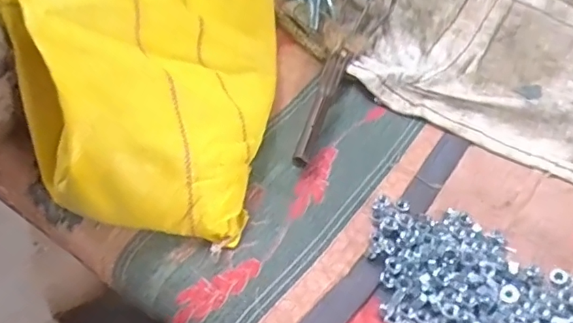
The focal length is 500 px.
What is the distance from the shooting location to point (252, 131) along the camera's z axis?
497 mm

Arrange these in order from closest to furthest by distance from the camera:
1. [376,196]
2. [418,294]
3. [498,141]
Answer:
[418,294], [376,196], [498,141]

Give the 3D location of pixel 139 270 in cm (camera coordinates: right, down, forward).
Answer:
(-12.9, 9.5, 44.0)

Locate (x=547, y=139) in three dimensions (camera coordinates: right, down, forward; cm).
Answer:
(27.4, -2.3, 52.9)

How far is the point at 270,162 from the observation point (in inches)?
19.89

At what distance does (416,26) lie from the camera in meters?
0.641

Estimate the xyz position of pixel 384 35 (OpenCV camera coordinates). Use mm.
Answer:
(122, -157, 630)

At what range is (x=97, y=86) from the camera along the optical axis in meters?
0.407

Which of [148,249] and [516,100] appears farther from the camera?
[516,100]

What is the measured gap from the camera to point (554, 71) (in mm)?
596

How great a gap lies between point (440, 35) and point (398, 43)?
0.055 metres

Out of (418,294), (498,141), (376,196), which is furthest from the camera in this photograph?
(498,141)

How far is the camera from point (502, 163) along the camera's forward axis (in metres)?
0.515

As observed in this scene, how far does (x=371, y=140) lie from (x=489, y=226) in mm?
144

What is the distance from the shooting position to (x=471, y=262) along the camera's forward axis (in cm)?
42.6

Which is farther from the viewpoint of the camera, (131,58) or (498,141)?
(498,141)

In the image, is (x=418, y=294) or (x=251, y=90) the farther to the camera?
(x=251, y=90)

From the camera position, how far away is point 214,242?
0.436 meters

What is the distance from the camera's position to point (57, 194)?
0.449 metres

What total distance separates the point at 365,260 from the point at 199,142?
179 mm

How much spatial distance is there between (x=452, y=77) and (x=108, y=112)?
381mm

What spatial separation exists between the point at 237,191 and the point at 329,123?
135 mm

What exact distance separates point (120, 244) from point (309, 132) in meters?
0.209
